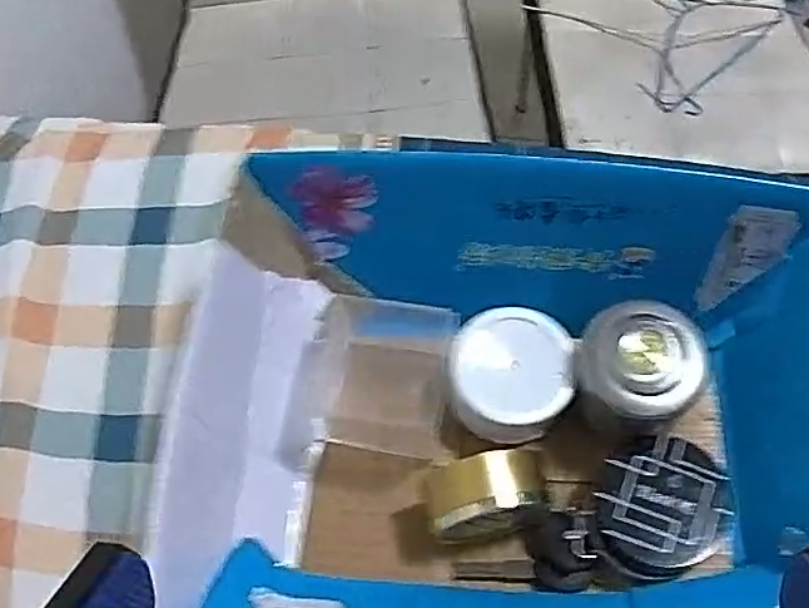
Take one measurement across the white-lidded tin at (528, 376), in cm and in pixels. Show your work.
Actual size ≈ 7.0 cm
Endpoints: (445, 376), (574, 376)
Size in pixels = 574 − 445 = 129 px
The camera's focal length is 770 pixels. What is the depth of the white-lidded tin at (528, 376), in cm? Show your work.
Depth = focal length × actual size ÷ size in pixels = 770 × 7.0 ÷ 129 = 41.8 cm
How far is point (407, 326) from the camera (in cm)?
46.0
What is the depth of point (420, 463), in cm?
42.9
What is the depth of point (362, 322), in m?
0.455
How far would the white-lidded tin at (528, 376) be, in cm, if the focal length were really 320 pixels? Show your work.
Depth = focal length × actual size ÷ size in pixels = 320 × 7.0 ÷ 129 = 17.4 cm
